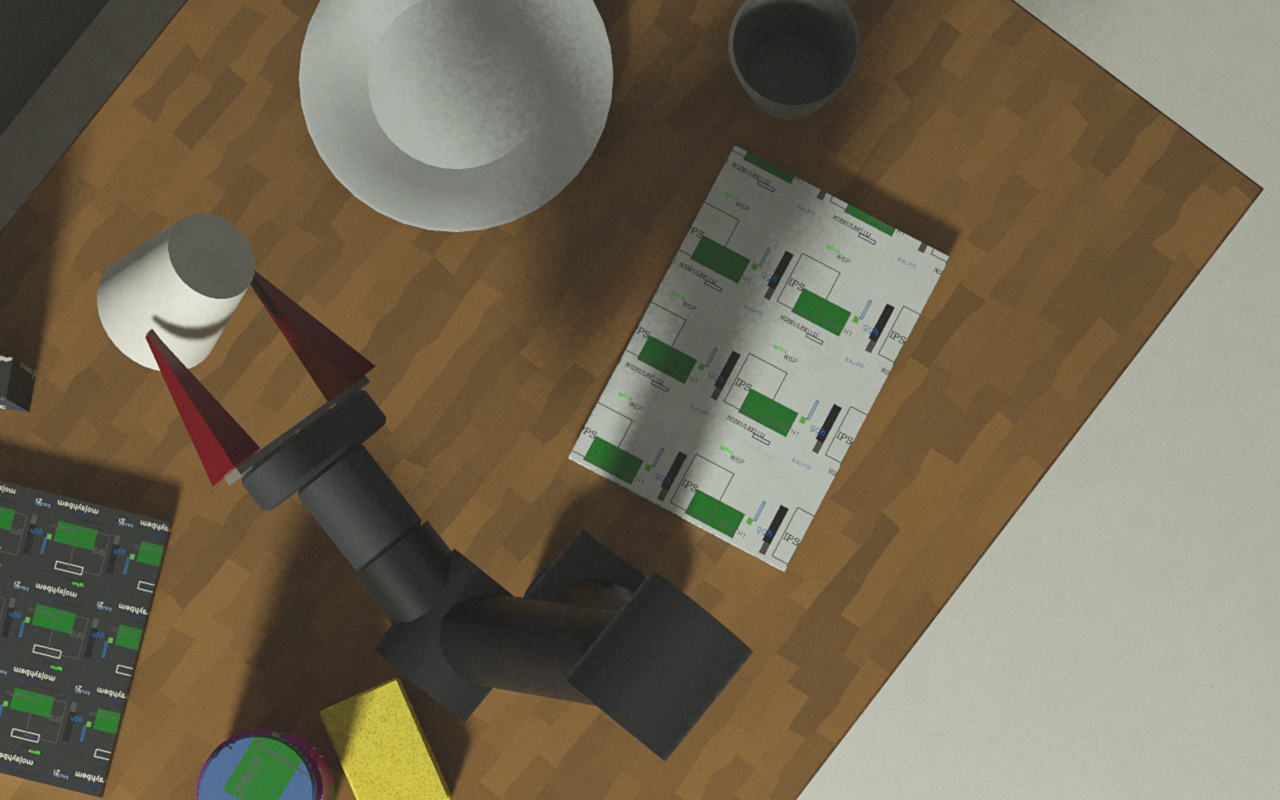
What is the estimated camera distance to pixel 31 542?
2442mm

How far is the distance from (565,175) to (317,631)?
0.354 m

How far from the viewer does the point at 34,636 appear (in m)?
2.436

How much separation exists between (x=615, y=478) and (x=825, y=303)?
0.187m

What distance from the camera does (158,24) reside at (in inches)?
131.87

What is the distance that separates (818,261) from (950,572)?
23.1cm

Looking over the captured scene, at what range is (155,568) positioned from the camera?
2.440 metres

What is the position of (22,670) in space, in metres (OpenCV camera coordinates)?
(-0.417, 0.183, 2.433)

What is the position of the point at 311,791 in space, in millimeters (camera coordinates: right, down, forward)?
(-213, 253, 2332)

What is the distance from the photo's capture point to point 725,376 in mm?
2457

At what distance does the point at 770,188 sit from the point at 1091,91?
0.233m

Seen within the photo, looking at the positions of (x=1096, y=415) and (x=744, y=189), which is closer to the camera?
(x=744, y=189)

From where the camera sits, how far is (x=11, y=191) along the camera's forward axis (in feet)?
10.938

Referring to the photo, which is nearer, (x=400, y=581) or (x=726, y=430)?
(x=400, y=581)

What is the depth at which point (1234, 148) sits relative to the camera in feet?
10.925

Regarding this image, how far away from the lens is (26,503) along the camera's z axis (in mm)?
2445

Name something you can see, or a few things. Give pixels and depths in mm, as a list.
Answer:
- plate [455, 103]: 2485 mm
- sponge [384, 746]: 2416 mm

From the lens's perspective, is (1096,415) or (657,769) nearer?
(657,769)
